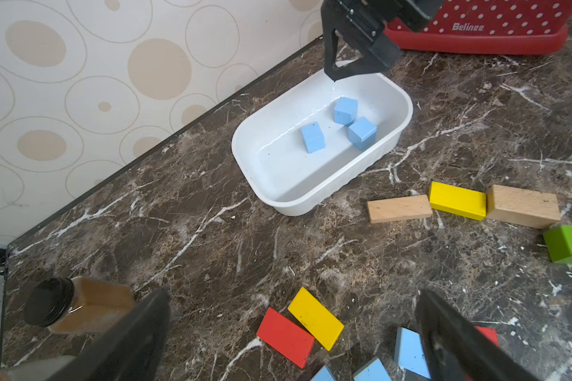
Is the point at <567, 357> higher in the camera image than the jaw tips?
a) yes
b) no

b) no

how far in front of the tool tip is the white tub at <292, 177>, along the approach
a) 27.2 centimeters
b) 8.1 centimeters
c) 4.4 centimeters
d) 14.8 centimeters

a) 27.2 centimeters

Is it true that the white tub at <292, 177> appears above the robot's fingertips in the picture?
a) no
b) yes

b) yes

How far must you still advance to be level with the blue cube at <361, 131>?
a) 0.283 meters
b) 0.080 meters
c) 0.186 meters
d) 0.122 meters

a) 0.283 meters

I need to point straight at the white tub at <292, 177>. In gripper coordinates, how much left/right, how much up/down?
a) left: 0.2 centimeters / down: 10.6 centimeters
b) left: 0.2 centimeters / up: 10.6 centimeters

a) left: 0.2 centimeters / down: 10.6 centimeters

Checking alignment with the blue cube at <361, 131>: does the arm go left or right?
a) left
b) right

b) right

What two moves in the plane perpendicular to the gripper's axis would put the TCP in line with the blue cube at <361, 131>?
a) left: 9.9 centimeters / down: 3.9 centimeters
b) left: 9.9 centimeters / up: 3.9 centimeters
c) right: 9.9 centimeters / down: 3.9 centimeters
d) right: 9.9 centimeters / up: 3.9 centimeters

c) right: 9.9 centimeters / down: 3.9 centimeters

